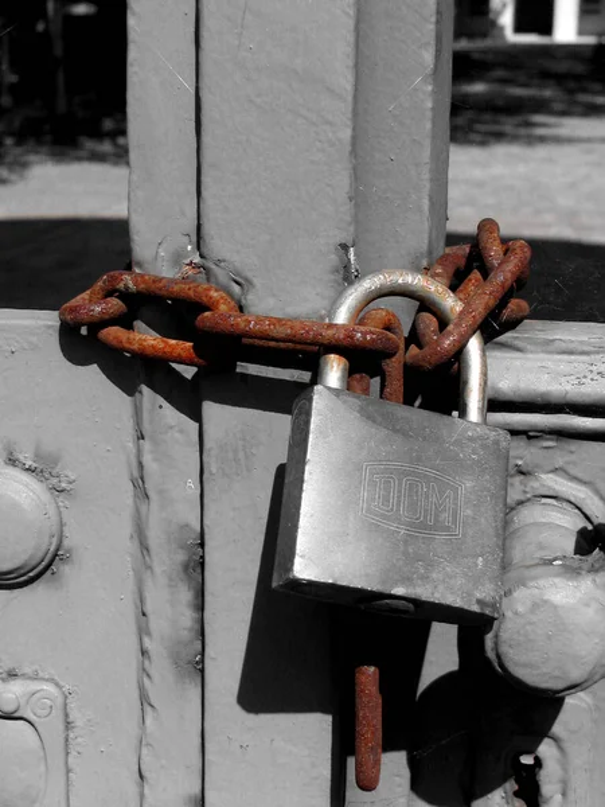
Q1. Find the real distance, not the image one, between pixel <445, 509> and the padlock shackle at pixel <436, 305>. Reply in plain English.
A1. In the real scene, pixel <445, 509> and the padlock shackle at pixel <436, 305> are separated by 5.1 centimetres, point to point.

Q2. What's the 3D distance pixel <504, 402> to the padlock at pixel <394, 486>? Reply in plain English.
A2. Straight-line distance, pixel <504, 402> to the padlock at pixel <394, 486>: 5.2 centimetres.

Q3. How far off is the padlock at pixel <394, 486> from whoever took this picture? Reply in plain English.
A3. The padlock at pixel <394, 486> sits 43.0 centimetres from the camera.

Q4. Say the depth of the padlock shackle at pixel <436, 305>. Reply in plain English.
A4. The distance from the camera to the padlock shackle at pixel <436, 305> comes out to 44.9 centimetres.

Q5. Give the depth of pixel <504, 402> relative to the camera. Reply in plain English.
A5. The picture puts pixel <504, 402> at a depth of 46.7 centimetres.

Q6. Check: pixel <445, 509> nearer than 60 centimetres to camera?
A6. yes

